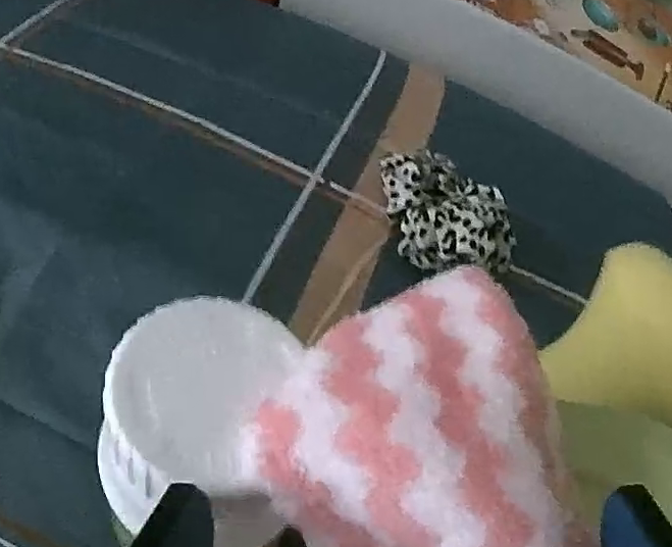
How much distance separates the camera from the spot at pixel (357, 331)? ~13.4 cm
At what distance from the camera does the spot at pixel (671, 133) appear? ~42.9 cm
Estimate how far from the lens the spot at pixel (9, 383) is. ~21.3 cm
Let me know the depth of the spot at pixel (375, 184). ~32.7 cm
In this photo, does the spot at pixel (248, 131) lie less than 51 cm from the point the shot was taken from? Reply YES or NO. YES
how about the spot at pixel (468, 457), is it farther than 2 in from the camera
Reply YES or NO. YES
